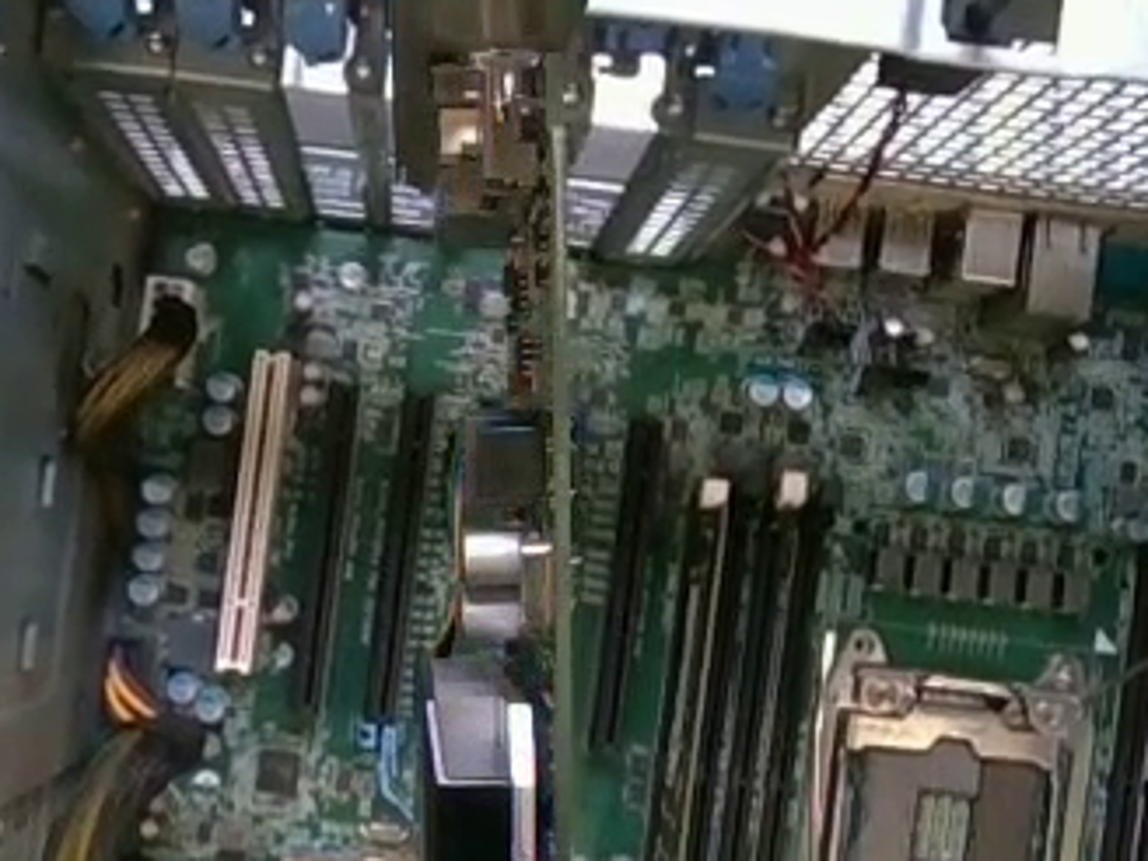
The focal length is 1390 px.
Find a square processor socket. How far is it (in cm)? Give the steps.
Location: (946, 782)
Opposite edges: (810, 813), (1075, 842)
Apparent span = sqrt((1075 - 810)^2 + (842 - 813)^2) = 267 px
Physical span ≈ 7.3 cm
Depth = focal length * physical span / apparent span = 1390 * 7.3 / 267 = 38.0 cm
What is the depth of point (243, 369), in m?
0.38
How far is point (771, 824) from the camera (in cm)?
37.4
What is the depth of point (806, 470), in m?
0.37
